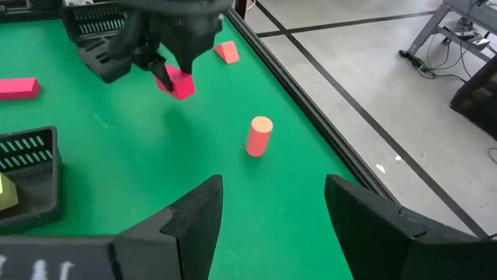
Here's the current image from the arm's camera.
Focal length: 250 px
Query: Tell me whether the cylinder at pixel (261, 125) needs to go down or up in the image to reach the red block at pixel (182, 78).
Result: Up.
Query: Taking the cylinder as the reference point, is the red block at pixel (182, 78) to the right or to the left in the picture?
Result: Left.
